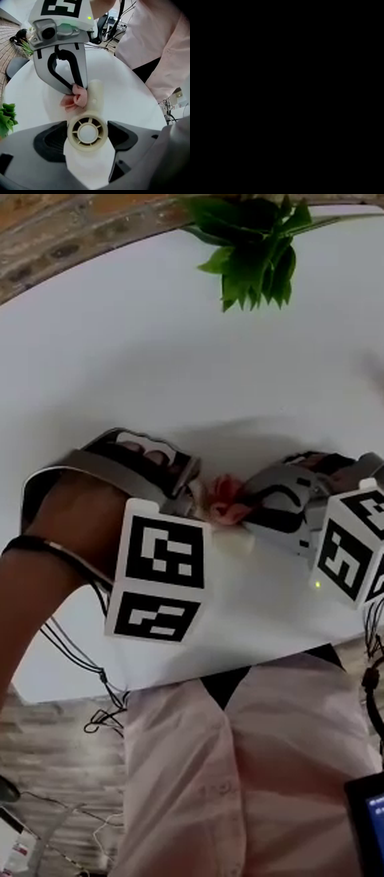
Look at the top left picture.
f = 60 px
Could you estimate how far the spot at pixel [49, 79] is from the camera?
It's about 0.070 meters away.
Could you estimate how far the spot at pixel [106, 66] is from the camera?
It's about 0.190 meters away.
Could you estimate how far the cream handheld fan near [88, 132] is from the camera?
It's about 0.085 meters away.
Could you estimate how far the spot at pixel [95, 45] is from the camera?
It's about 0.237 meters away.
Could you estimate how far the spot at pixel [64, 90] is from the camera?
It's about 0.090 meters away.
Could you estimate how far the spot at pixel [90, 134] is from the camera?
It's about 0.085 meters away.
